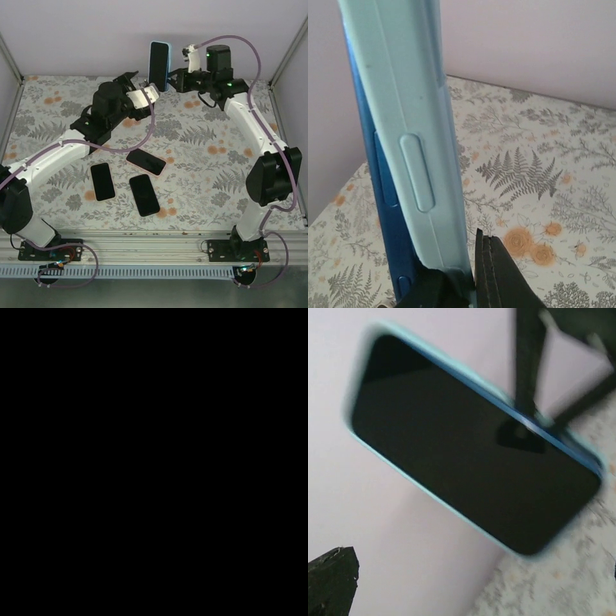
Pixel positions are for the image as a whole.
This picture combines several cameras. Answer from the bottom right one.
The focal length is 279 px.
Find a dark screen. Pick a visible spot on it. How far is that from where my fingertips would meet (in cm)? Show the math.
Where the fingertips would meet: pixel (485, 561), depth ≈ 9.5 cm
Dark screen: pixel (473, 446), depth ≈ 15.1 cm
Ahead = object depth − fingertip depth = 15.1 − 9.5 = 5.6 cm
Right of the fingertips ≈ -0.5 cm
Down from the fingertips ≈ -4.3 cm
Distance = √(ahead² + right² + down²) = √(5.6² + (-0.5)² + (-4.3)²) = 7.1 cm
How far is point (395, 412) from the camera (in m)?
0.160
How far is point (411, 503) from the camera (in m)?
0.446
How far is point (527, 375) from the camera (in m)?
0.128
